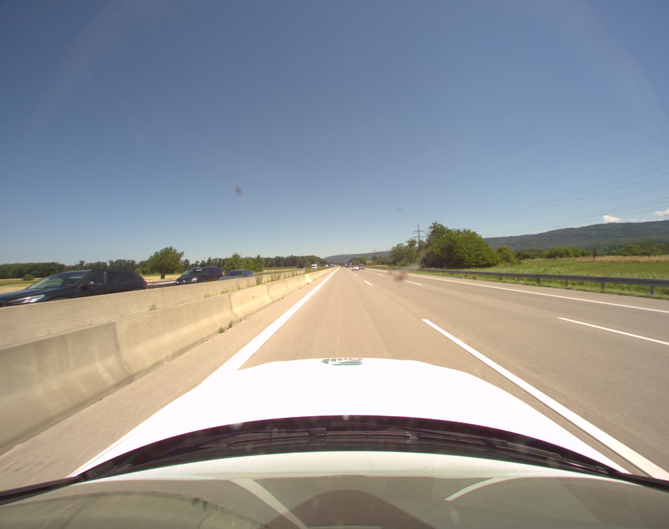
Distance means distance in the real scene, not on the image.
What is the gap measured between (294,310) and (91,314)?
496 cm

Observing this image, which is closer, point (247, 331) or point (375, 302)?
point (247, 331)

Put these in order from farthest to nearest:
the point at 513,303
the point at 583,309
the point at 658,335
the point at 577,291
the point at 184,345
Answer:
the point at 577,291 > the point at 513,303 > the point at 583,309 > the point at 658,335 > the point at 184,345

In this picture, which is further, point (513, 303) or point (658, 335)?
point (513, 303)

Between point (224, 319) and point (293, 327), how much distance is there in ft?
5.73

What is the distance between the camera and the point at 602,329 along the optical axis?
5561 mm

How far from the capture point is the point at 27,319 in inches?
166

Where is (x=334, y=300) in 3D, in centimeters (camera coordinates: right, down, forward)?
(-20, 160, 1090)

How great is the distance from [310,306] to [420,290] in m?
7.39

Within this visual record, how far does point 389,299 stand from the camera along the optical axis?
35.9 feet

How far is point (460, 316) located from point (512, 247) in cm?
7324

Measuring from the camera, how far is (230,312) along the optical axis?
6791 mm

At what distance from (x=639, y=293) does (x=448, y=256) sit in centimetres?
4410

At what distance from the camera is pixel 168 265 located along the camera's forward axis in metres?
60.1

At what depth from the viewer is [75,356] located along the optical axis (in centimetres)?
288

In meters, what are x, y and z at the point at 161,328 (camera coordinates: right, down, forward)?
(-3.03, 1.10, 4.26)

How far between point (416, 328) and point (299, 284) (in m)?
12.3

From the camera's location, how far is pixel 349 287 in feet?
57.0

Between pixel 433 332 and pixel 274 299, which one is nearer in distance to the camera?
pixel 433 332

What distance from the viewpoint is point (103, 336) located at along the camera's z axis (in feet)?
10.7

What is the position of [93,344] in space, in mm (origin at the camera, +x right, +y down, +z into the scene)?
(-3047, 996, 3100)

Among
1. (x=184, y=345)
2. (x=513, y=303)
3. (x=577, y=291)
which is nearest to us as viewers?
(x=184, y=345)

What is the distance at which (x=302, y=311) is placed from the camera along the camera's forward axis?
8.37 m
